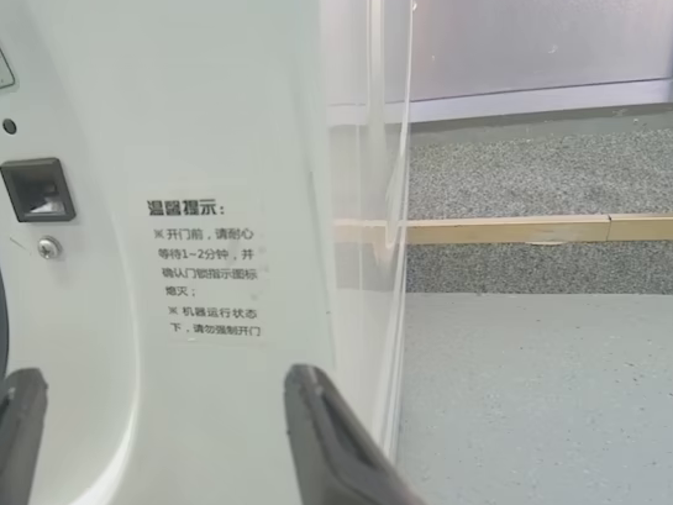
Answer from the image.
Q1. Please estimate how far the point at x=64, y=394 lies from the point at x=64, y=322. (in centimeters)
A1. 4.0 centimeters

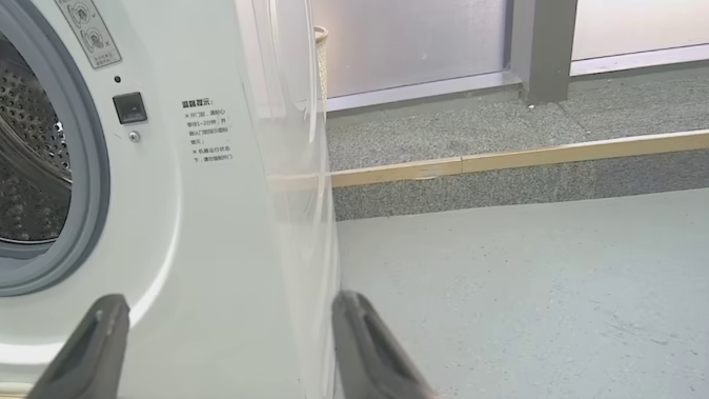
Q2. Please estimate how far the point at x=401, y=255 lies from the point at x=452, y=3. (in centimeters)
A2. 56.8 centimeters

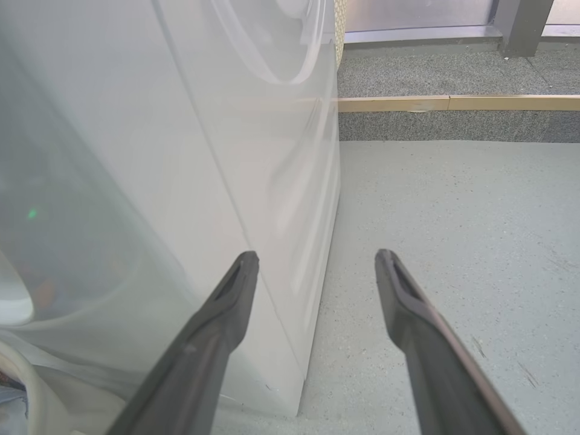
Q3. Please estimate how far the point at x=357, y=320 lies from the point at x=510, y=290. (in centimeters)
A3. 23.1 centimeters

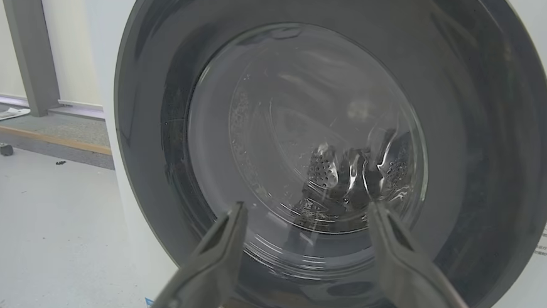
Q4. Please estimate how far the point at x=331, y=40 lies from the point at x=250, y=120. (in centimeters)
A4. 14.1 centimeters

